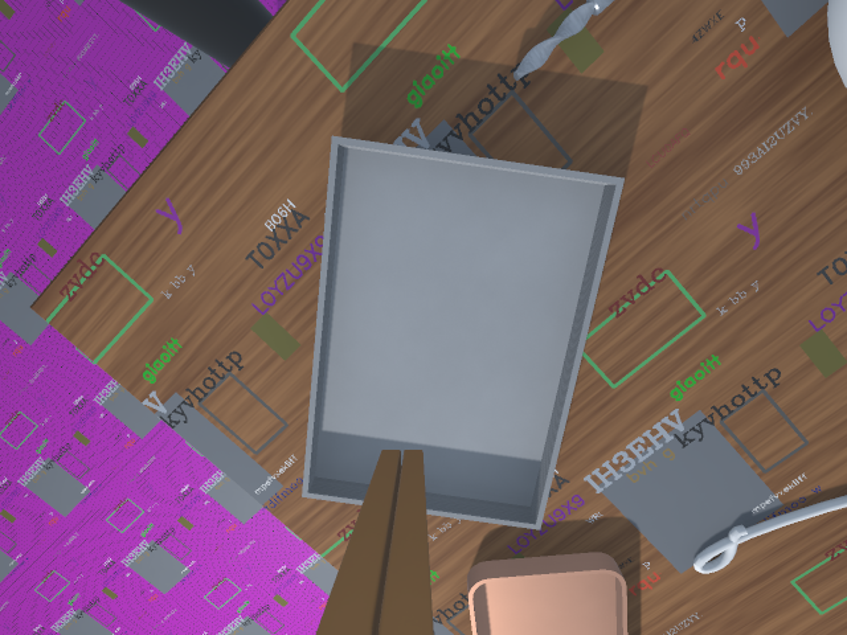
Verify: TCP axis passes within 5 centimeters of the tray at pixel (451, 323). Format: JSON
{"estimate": true}
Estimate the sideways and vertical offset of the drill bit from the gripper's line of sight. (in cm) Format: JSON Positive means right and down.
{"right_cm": 7.2, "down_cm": -16.8}
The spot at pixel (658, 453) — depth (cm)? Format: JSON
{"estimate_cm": 28.6}
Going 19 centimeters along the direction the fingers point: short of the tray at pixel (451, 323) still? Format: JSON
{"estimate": false}
